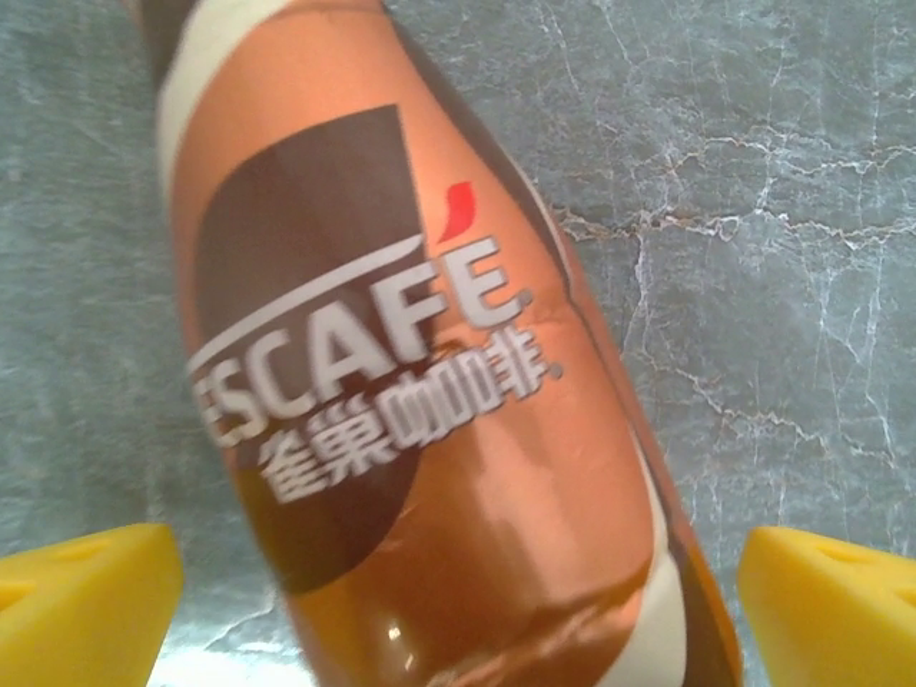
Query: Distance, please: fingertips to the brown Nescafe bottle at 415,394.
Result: About 4.6 cm from the brown Nescafe bottle at 415,394.
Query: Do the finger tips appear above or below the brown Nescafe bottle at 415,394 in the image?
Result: In the image, the finger tips are below the brown Nescafe bottle at 415,394.
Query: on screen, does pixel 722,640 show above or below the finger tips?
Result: Pixel 722,640 appears below the finger tips in the camera image.
